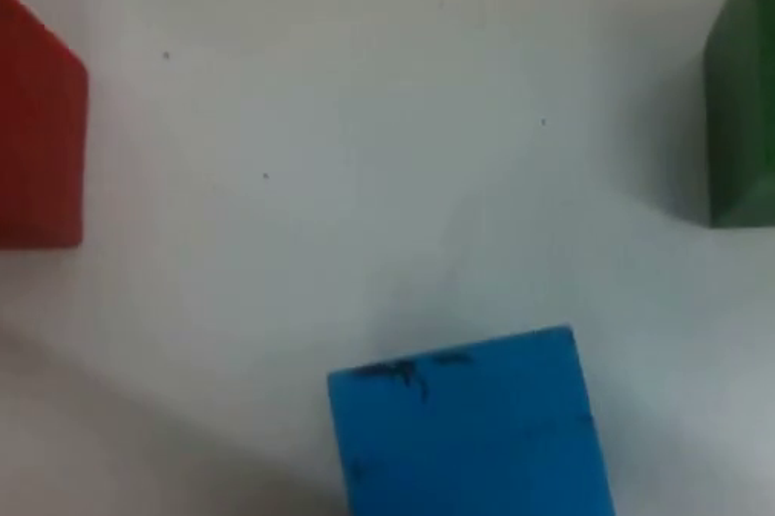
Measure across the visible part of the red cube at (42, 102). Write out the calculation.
Actual size ≈ 5.2 cm
Edges: (42, 23), (42, 247)
Size in pixels = 247 - 23 = 224 px
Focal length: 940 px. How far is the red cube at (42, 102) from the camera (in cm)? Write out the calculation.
Distance = focal length × actual size / size in pixels = 940 × 5.2 / 224 = 21.8 cm
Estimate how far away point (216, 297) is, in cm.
23.2
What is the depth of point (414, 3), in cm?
24.2
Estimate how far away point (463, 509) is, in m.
0.174
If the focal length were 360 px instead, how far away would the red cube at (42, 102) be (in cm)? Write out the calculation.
Distance = focal length × actual size / size in pixels = 360 × 5.2 / 224 = 8.4 cm
